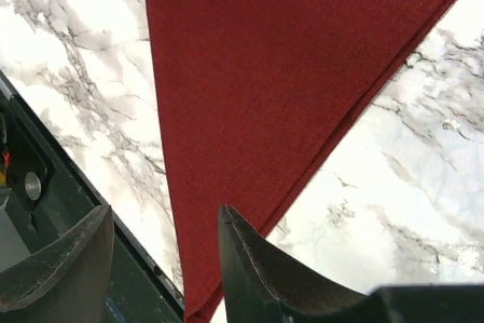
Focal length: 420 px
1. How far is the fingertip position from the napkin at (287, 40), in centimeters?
Close to 15.7 centimeters.
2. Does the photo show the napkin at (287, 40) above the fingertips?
Yes.
